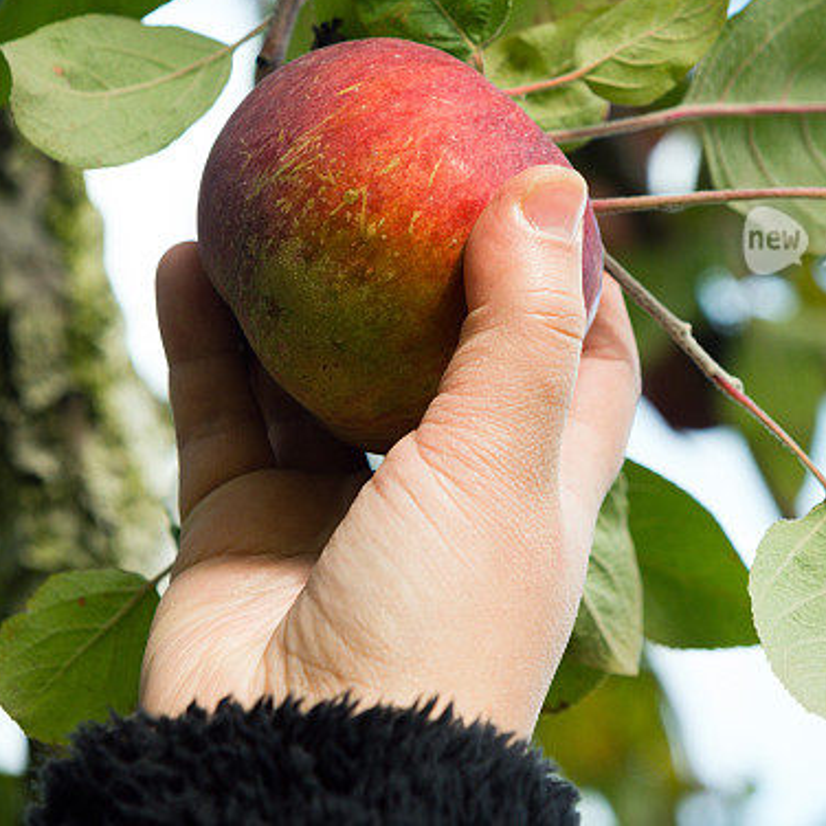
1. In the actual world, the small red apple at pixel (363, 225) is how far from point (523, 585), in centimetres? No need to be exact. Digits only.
6
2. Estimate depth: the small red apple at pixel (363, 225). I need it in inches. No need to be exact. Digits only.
13
